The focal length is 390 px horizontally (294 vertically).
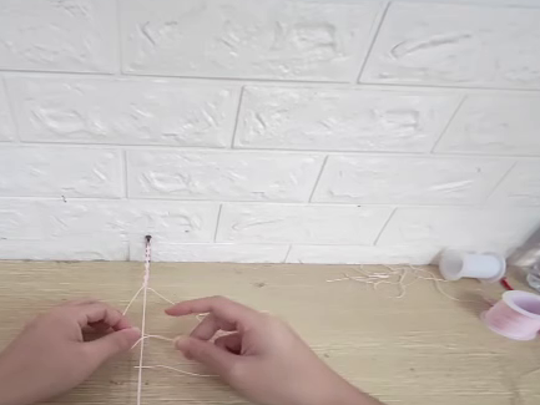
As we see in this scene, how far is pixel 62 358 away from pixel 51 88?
0.286m

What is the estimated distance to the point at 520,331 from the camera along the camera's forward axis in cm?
45.3

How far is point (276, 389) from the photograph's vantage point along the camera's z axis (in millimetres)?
250

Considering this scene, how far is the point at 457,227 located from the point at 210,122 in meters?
0.350

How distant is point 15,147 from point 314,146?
0.284m

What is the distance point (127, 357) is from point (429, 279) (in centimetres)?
39.0

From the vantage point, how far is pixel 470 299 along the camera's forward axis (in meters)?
0.506

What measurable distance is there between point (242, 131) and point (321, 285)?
25.0 cm

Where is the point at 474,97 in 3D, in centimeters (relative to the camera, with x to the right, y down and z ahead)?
(17.3, -11.8, 42.6)

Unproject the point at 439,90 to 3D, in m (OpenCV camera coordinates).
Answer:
(0.139, -0.125, 0.411)

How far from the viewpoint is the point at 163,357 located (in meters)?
0.324

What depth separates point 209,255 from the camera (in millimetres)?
483

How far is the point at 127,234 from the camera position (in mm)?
432

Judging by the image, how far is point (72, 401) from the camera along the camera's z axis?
0.260m

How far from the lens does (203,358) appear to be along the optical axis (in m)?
0.283

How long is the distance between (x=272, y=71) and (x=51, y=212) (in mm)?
280

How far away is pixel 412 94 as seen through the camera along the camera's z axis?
40.7 centimetres

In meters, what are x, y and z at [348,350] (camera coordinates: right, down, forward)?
(0.075, 0.190, 0.383)
